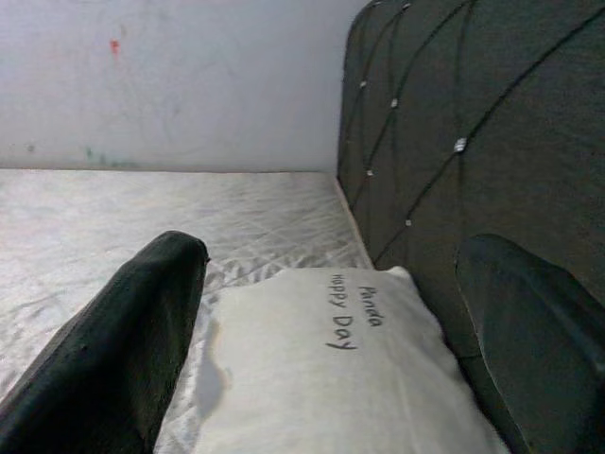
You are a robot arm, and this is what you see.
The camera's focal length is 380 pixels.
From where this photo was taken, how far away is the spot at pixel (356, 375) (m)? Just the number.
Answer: 0.375
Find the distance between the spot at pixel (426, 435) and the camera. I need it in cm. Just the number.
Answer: 32.5
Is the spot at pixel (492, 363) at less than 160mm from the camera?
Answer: yes
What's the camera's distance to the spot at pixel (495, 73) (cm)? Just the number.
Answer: 39.1
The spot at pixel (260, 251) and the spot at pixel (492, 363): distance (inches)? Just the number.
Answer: 31.4
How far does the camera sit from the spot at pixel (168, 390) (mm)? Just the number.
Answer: 80
